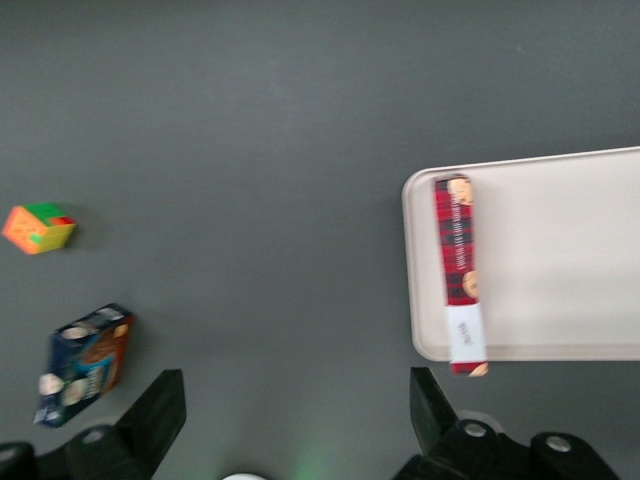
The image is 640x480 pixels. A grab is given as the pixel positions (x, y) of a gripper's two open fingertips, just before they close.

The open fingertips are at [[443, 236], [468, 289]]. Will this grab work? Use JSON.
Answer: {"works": false, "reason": "too_narrow"}

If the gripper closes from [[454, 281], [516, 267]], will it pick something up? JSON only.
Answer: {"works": false, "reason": "finger_hits_object"}

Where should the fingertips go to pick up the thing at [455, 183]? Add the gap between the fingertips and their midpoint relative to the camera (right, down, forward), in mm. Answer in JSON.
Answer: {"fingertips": [[432, 276], [482, 272]], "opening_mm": 57, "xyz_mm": [162, 35, 465]}

